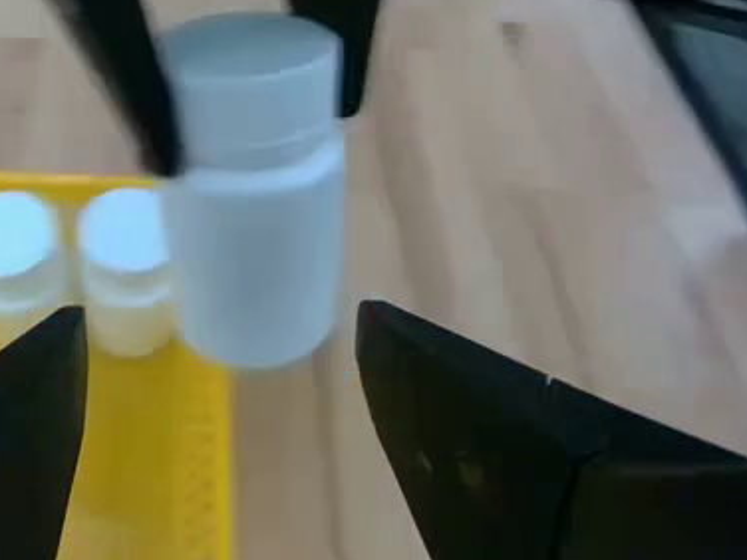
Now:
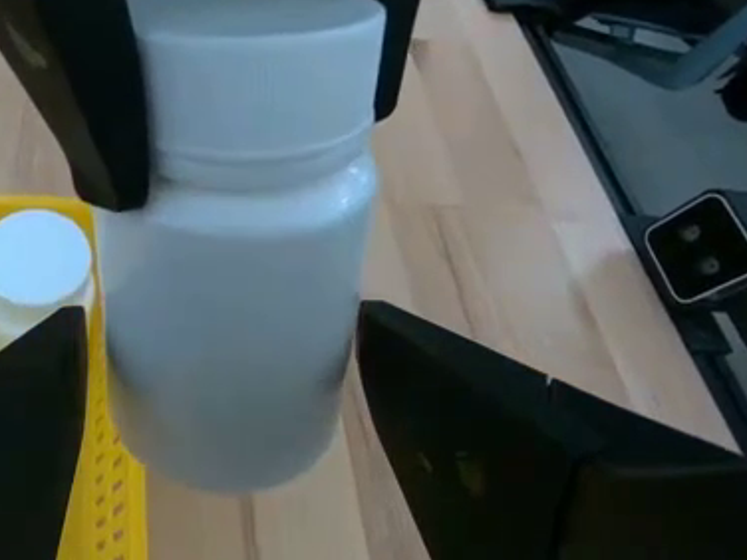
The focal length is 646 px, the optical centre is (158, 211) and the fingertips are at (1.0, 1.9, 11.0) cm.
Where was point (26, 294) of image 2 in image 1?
[120, 261]
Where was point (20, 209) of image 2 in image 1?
[112, 188]
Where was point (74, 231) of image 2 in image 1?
[157, 205]
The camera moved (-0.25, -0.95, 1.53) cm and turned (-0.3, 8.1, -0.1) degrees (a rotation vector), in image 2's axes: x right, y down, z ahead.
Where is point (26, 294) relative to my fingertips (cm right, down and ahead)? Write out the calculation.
Same point in image 1: (120, 261)
Lens distortion: small
Corrected for the turn = (120, 261) rotated by (0.3, -8.1, 0.1) degrees = (27, 258)
Disparity in y = 258 - 294 = -36 px
Pixels from centre = 258 - 211 = 47 px
Depth = (focal length * move down - pixels from centre * move ahead) / disparity = (646 * (-0.95) - 47 * 1.53) / (-36) = (-613.7 - 71.91) / (-36) = -685.61 / (-36) = 19.0 cm
Right of the camera = (x - centre x) * depth / focal length = (26 - 158) * 19.0 / 646 = -3.9 cm
Down from the camera = (y - centre y) * depth / focal length = (294 - 211) * 19.0 / 646 = 2.4 cm
From the fingertips = (right, down, depth) - fingertips = (-3.9, 2.4, 19.0) - (1.0, 1.9, 11.0) = (-4.9, 0.5, 8.0) cm
If I closed now, would that point be between the fingertips? no
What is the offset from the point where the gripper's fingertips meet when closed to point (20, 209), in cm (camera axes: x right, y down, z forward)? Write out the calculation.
Same point in image 1: (112, 188)
Lens distortion: small
Corrected for the turn = (112, 188) rotated by (0.3, -8.1, 0.1) degrees = (19, 184)
Disparity in y = 184 - 209 = -25 px
Pixels from centre = 184 - 211 = -27 px
Depth = (focal length * move down - pixels from centre * move ahead) / disparity = (646 * (-0.95) - (-27) * 1.53) / (-25) = (-613.7 - (-41.31)) / (-25) = -572.39 / (-25) = 22.9 cm
Right of the camera = (x - centre x) * depth / focal length = (20 - 158) * 22.9 / 646 = -4.9 cm
Down from the camera = (y - centre y) * depth / focal length = (209 - 211) * 22.9 / 646 = -0.1 cm
From the fingertips = (right, down, depth) - fingertips = (-4.9, -0.1, 22.9) - (1.0, 1.9, 11.0) = (-5.9, -2.0, 11.9) cm
If I closed now, would that point be between the fingertips? no
